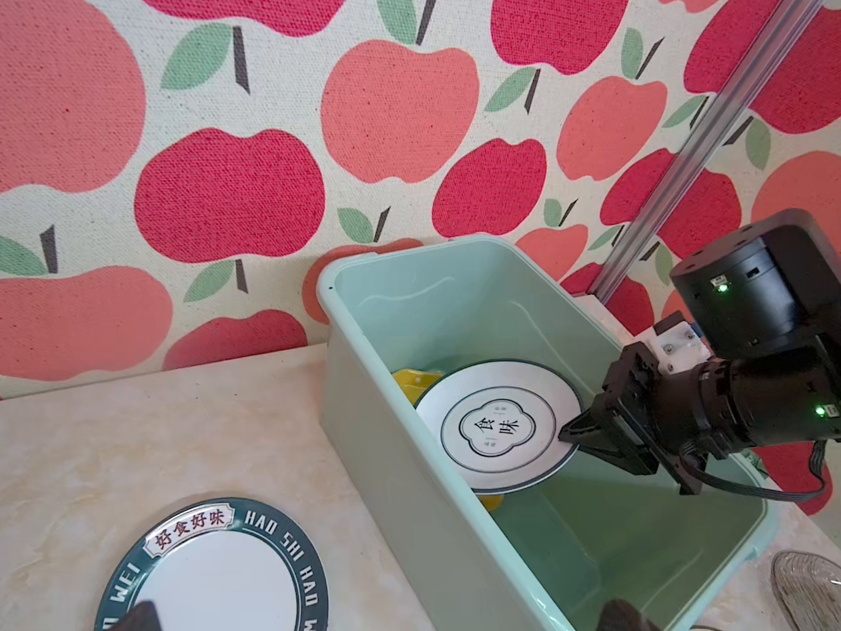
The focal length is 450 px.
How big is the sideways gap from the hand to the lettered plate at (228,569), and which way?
left: 134 millimetres

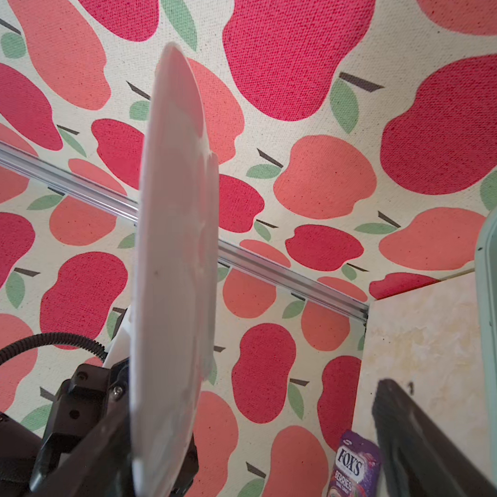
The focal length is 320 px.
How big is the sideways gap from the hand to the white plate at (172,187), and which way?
left: 23 millimetres

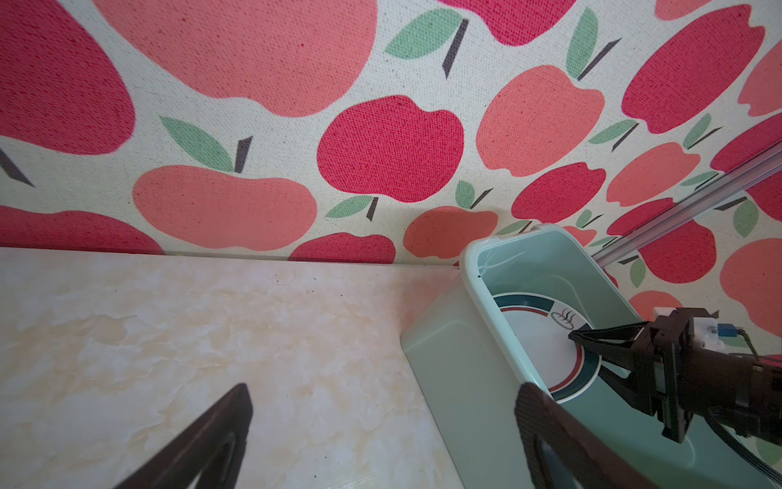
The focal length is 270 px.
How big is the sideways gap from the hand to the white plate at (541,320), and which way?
right: 214 millimetres

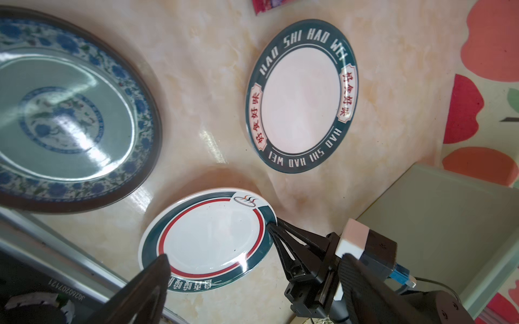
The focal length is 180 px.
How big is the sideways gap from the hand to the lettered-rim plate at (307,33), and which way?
right: 63 millimetres

